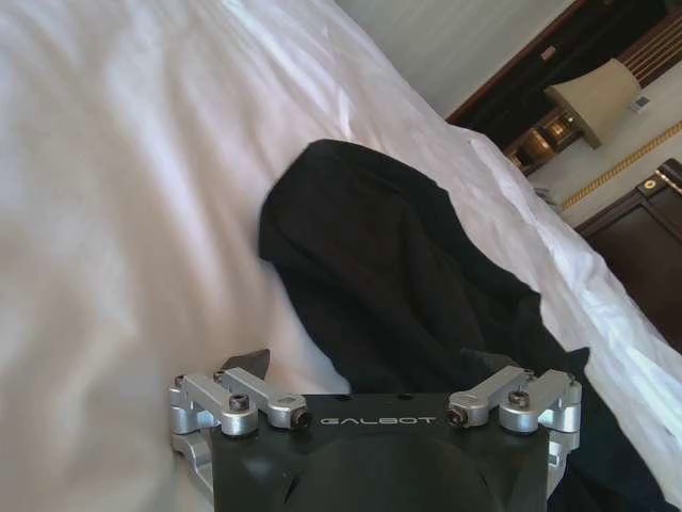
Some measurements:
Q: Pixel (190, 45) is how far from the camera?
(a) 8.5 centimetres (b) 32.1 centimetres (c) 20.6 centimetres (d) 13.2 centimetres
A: (b) 32.1 centimetres
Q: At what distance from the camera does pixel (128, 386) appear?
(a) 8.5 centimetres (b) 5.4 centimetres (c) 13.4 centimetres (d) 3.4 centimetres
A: (c) 13.4 centimetres
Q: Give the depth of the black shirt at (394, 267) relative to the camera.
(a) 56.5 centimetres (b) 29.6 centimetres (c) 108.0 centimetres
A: (b) 29.6 centimetres
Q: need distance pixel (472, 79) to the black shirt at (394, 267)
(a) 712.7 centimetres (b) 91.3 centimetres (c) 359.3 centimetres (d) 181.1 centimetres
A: (c) 359.3 centimetres
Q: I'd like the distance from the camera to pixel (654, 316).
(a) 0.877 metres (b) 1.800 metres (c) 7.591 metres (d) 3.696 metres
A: (b) 1.800 metres
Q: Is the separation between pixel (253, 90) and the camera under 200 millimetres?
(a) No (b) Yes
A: (a) No
